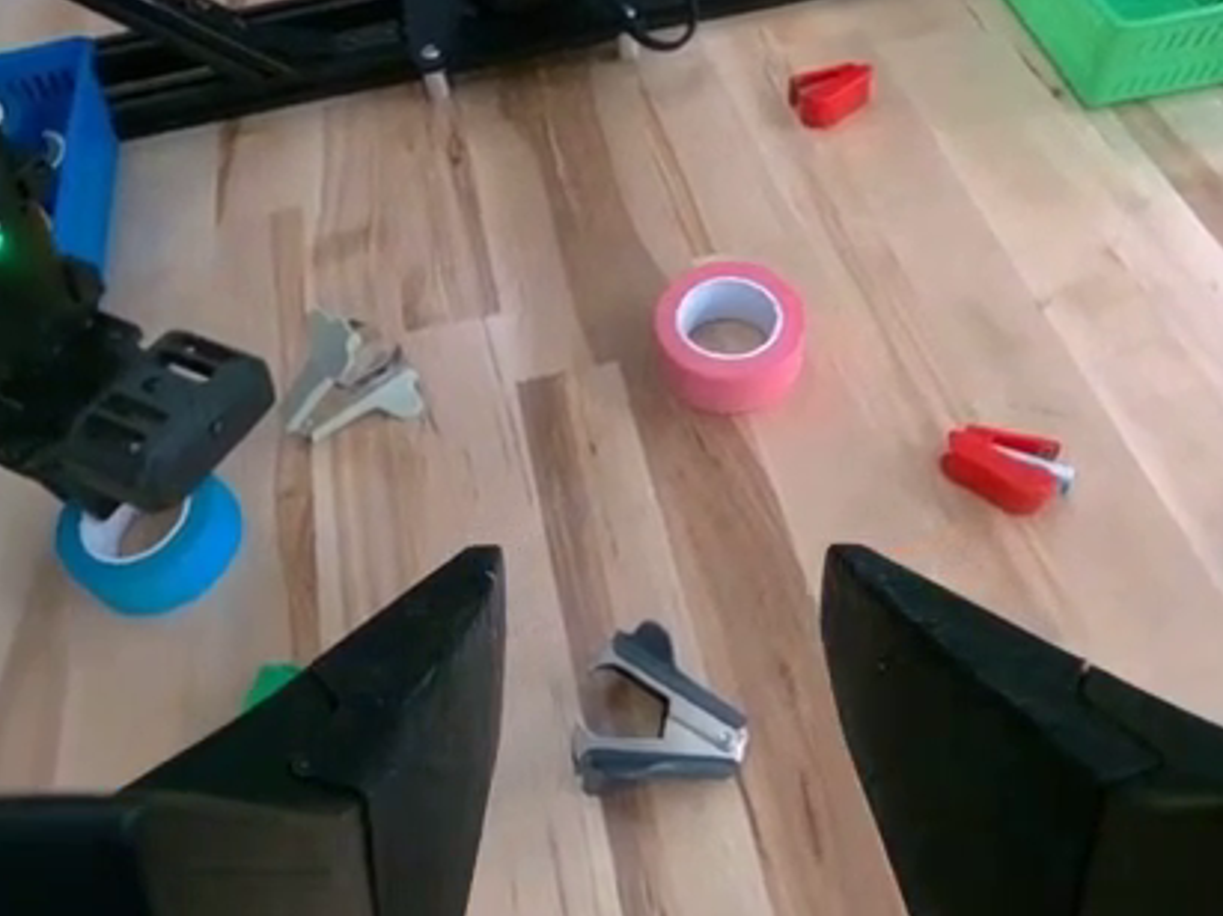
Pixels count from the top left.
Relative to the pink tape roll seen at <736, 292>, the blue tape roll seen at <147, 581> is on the left in the image.
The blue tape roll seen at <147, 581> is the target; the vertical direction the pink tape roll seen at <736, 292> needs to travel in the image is down.
